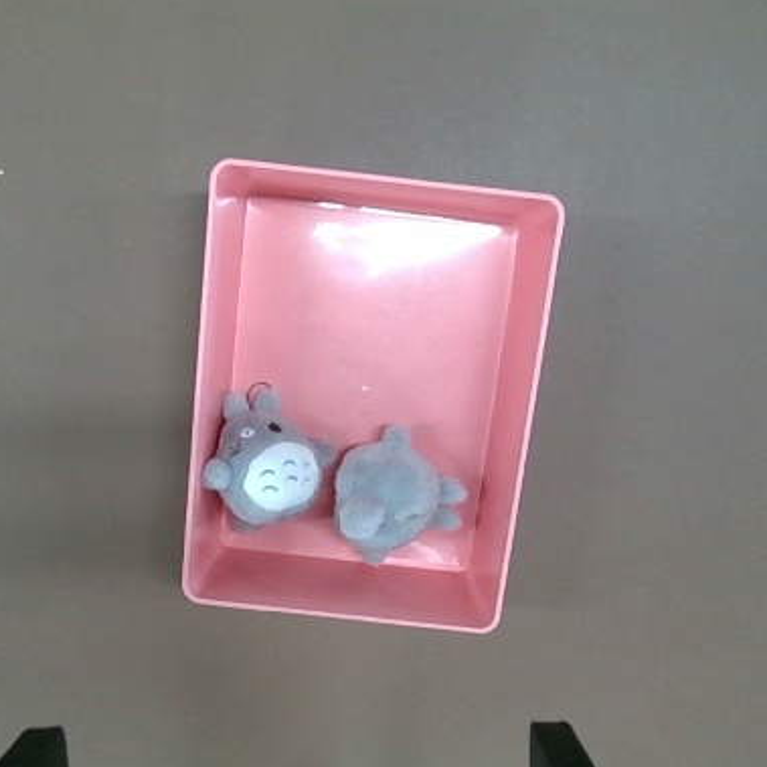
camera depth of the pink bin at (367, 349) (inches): 25.6
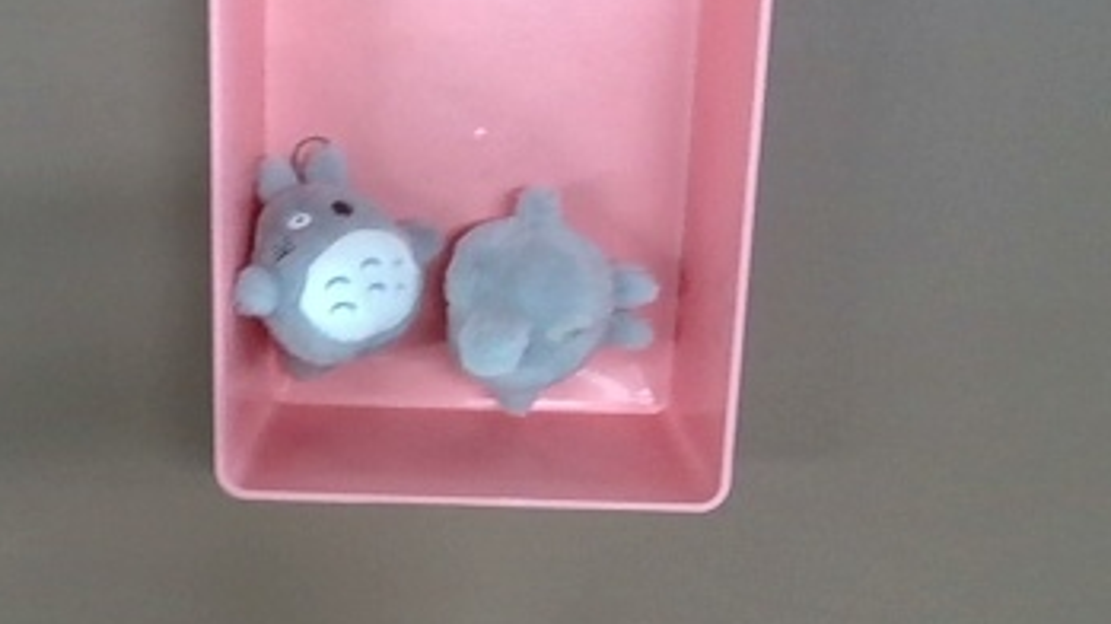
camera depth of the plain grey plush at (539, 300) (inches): 23.2
